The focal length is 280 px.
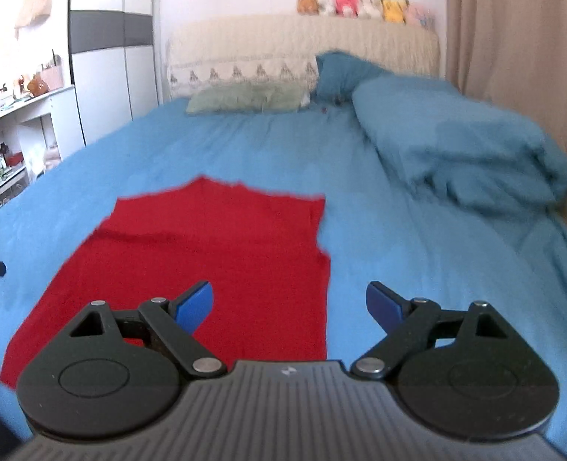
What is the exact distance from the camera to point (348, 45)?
135.7 centimetres

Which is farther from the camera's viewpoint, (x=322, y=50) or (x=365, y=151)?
(x=322, y=50)

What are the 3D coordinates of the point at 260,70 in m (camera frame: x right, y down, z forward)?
(-0.142, -0.976, 1.484)

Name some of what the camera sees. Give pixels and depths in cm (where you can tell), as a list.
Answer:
- rolled blue duvet (458, 146): 48.2 cm
- green pillow (247, 98): 125.4 cm
- cream headboard (302, 38): 137.7 cm
- teal pillow (340, 70): 133.3 cm
- curtain (514, 64)

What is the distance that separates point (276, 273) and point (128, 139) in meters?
0.978

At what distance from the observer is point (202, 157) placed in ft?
2.527

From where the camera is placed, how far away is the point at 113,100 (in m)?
1.266

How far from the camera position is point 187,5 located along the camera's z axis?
1377mm

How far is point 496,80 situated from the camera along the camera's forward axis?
2.243ft

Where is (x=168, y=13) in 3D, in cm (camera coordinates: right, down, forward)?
(-84.5, -156.9, 141.4)

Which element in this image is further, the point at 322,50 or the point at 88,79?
the point at 322,50

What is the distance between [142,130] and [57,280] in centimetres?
94.6

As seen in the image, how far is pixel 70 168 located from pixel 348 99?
1.347m

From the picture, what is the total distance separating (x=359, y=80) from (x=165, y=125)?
3.369 feet

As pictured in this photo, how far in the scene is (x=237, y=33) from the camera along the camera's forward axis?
140.4 centimetres

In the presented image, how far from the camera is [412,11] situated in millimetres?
1206

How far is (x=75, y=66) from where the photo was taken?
877mm

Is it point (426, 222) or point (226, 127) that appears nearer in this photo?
point (426, 222)
